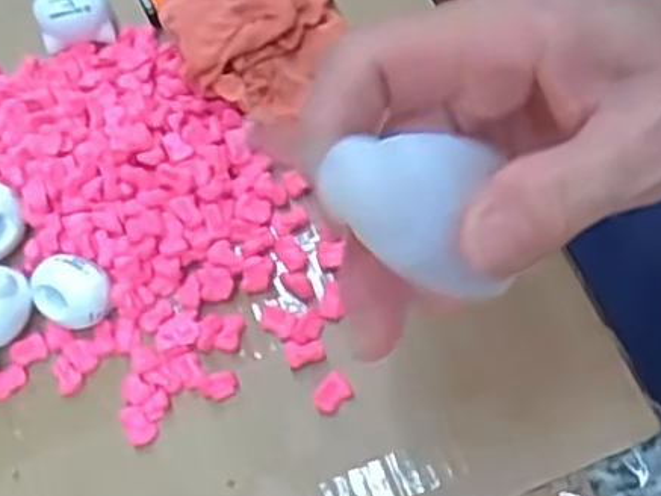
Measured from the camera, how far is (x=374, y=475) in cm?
25.5

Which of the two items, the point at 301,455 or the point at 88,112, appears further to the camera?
the point at 88,112

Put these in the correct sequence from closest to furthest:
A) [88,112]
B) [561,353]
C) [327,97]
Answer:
[327,97]
[561,353]
[88,112]

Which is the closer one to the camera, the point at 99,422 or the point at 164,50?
the point at 99,422

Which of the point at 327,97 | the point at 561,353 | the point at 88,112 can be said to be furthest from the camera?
the point at 88,112

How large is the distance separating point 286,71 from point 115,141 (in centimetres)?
6.2

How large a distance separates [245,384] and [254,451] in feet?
0.068

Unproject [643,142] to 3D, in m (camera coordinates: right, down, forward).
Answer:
(0.069, -0.023, 0.197)

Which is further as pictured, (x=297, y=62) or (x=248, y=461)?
(x=297, y=62)

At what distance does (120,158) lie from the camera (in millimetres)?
291

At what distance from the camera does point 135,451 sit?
0.886 ft

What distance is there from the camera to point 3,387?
284 millimetres

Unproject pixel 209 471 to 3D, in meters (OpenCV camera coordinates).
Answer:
(-0.036, 0.067, 0.264)

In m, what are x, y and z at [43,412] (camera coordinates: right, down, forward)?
(-0.090, 0.052, 0.280)

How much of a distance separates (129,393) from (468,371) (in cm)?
10.3

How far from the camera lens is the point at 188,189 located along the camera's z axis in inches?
11.41

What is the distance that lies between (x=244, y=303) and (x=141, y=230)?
0.129 ft

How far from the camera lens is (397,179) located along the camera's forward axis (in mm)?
179

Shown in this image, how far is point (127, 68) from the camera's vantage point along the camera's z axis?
314 millimetres

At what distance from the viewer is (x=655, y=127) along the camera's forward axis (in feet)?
0.651

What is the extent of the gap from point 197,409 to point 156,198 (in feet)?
0.225

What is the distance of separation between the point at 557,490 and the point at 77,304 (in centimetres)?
15.4

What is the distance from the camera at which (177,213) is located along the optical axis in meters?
0.289
